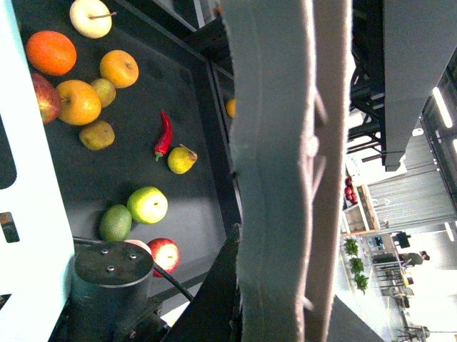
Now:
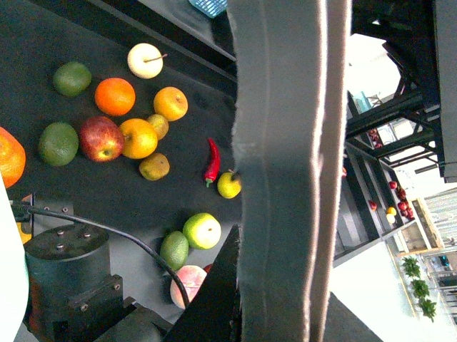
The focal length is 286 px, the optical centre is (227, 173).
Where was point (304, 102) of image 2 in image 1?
moved
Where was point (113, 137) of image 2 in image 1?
[46, 97]
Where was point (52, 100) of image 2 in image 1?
out of view
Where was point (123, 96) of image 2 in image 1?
[61, 54]
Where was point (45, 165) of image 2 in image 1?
out of view
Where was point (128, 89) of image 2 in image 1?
[68, 46]
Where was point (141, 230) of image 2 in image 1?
[80, 202]
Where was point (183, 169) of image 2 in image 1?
[131, 140]
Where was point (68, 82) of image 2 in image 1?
out of view
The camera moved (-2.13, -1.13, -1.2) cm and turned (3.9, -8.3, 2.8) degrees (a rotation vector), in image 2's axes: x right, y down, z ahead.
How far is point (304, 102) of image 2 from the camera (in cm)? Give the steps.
In image 1: it moved, so can't triangulate
Estimated depth: about 5.0 cm
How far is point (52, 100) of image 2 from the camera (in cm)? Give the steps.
In image 1: out of view, so can't triangulate
Estimated depth: about 51.2 cm
